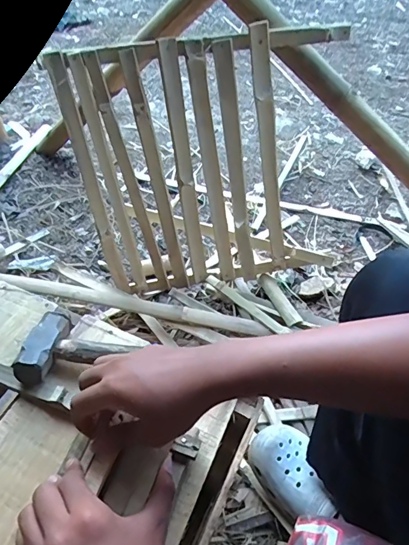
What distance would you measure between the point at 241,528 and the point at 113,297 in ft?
1.58

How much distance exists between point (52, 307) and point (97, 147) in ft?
1.18

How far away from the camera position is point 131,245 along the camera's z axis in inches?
35.09

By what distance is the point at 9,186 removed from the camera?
1.17 metres

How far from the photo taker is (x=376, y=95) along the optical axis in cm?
164.3

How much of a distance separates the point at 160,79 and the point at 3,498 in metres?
0.61

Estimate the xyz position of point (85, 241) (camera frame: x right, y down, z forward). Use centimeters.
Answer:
(-29.7, -7.8, 107.0)

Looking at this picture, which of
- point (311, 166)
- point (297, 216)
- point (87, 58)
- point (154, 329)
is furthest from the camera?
point (311, 166)

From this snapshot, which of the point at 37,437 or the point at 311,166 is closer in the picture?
the point at 37,437

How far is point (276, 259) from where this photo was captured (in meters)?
0.94

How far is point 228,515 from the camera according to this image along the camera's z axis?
27.63 inches

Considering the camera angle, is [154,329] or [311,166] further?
[311,166]

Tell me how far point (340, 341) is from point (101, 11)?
7.432ft

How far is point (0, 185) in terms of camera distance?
1157 millimetres

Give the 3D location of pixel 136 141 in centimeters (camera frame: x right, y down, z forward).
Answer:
(-12.1, -23.3, 76.2)

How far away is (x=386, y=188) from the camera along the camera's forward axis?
1.24 metres

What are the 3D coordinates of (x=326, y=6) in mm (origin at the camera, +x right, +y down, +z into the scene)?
(634, -1385, 2224)

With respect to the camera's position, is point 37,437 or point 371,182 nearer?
point 37,437

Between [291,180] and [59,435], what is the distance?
1037mm

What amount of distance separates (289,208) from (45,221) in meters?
0.66

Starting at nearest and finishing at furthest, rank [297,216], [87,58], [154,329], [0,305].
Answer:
1. [0,305]
2. [87,58]
3. [154,329]
4. [297,216]

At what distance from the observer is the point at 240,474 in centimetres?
75.1

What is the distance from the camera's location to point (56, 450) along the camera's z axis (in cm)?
42.5
